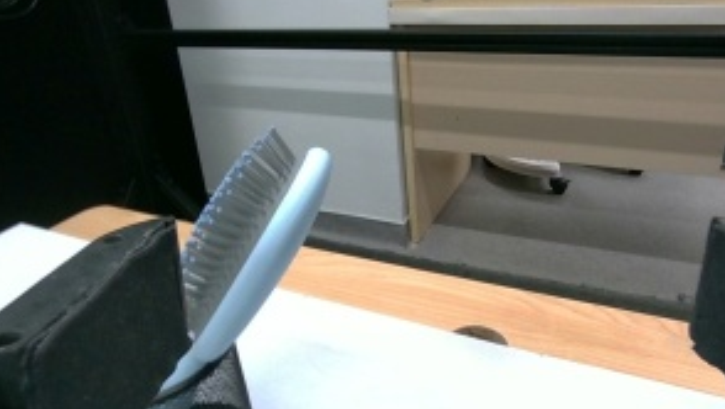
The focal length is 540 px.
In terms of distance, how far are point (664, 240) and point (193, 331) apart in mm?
1646

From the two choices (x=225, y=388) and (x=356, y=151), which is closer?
(x=225, y=388)

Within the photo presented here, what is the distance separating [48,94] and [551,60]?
1.32 m

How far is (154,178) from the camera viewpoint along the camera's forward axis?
1.60 meters

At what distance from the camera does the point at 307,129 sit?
1647 millimetres

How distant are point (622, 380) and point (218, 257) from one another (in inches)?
10.97

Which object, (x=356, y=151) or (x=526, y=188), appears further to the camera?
(x=526, y=188)

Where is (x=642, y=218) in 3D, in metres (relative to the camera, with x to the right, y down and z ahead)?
(0.903, 0.044, 1.680)

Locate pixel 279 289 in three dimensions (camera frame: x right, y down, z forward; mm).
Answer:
(-73, 76, 481)

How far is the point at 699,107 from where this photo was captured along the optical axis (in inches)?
45.92

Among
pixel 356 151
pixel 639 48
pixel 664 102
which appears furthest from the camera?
pixel 356 151

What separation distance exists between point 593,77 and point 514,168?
702 mm

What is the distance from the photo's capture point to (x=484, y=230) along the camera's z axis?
170.4cm

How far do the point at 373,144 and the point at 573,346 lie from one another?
47.43 inches

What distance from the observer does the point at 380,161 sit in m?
1.59

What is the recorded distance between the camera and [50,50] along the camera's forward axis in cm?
146.0

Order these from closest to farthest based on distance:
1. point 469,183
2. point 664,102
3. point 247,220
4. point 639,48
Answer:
1. point 247,220
2. point 639,48
3. point 664,102
4. point 469,183

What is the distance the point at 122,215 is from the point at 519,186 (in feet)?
5.06

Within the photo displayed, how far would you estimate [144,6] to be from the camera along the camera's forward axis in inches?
57.12

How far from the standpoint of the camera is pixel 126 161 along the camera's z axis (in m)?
1.56

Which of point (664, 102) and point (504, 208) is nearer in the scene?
point (664, 102)

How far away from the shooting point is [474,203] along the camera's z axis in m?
1.87

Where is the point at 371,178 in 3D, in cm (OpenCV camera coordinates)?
(2.9, -7.9, 162.9)
